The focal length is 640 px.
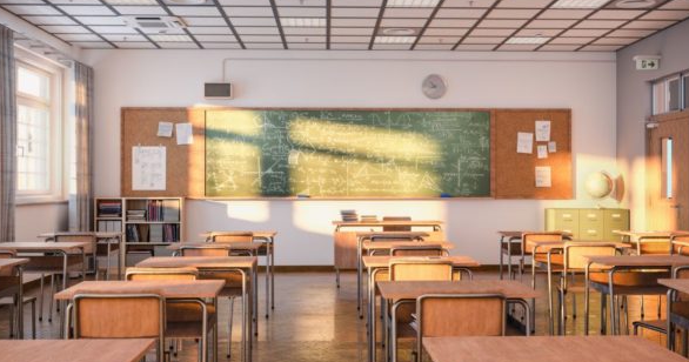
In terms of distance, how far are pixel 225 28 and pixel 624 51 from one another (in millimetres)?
5979

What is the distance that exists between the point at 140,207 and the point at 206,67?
7.62ft

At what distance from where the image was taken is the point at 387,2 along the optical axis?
23.9 ft

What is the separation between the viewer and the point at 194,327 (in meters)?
3.64

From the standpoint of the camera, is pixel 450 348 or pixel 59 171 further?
pixel 59 171

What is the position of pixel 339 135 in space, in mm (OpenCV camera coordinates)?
(-79, -697, 9923)

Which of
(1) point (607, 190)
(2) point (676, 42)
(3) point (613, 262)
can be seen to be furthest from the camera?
(1) point (607, 190)

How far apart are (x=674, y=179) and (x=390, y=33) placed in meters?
4.27

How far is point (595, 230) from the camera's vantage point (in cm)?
956

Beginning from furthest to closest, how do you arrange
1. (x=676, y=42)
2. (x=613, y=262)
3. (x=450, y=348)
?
(x=676, y=42) → (x=613, y=262) → (x=450, y=348)

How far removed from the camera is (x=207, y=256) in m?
5.16

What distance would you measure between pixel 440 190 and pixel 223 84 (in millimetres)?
3685

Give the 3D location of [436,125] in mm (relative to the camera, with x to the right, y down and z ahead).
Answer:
(1433, -866, 9964)

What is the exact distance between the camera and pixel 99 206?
374 inches

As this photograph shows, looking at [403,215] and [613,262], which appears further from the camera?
[403,215]

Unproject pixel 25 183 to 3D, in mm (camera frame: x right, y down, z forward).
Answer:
(-4256, 39, 8686)

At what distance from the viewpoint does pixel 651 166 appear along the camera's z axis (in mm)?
9104

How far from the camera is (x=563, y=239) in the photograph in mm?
6887

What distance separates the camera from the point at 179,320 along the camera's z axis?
379cm

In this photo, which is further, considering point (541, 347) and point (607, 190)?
point (607, 190)

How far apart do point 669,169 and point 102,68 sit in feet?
27.3

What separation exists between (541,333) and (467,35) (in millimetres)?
4751

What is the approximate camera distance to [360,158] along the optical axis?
32.6 feet
